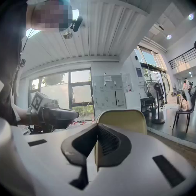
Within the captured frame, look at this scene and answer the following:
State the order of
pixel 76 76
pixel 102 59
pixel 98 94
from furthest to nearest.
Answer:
pixel 76 76 → pixel 102 59 → pixel 98 94

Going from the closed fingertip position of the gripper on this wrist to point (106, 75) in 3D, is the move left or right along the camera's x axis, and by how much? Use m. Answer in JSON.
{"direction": "right", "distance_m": 0.281}

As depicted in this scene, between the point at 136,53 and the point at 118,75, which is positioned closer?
the point at 118,75

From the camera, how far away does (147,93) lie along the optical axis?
2223mm

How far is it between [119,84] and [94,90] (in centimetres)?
77.4

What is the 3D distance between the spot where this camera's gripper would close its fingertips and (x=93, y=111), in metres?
2.212

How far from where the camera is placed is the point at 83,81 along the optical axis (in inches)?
90.77

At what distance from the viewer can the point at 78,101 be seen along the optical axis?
2.256 m

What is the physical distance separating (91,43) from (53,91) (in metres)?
2.473

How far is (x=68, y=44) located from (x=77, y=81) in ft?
4.712

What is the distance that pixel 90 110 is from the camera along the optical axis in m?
2.260

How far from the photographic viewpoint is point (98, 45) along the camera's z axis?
5.022 ft

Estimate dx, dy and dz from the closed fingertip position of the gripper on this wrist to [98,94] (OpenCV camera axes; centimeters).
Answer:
(3.4, -14.8, 148.8)

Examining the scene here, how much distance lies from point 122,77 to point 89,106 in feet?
5.262

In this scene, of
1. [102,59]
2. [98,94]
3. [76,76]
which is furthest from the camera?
[76,76]

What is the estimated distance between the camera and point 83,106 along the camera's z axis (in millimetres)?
2254

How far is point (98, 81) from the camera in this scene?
5.344 ft

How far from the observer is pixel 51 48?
126.5 centimetres

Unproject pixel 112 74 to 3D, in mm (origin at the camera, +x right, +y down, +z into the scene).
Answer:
(586, -929, 2140)

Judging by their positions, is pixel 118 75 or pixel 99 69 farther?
pixel 99 69

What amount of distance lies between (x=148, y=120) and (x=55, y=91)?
3.771 m

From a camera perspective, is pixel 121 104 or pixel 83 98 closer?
pixel 121 104

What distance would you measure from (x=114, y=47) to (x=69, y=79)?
2189 millimetres

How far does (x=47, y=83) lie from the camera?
221.8cm

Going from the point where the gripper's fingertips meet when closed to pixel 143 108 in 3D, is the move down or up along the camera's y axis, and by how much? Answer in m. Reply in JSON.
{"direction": "down", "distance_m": 0.414}

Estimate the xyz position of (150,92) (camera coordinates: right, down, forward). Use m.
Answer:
(2.422, -0.209, 2.140)

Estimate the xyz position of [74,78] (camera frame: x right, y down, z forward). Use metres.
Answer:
(-1.040, -0.849, 2.316)
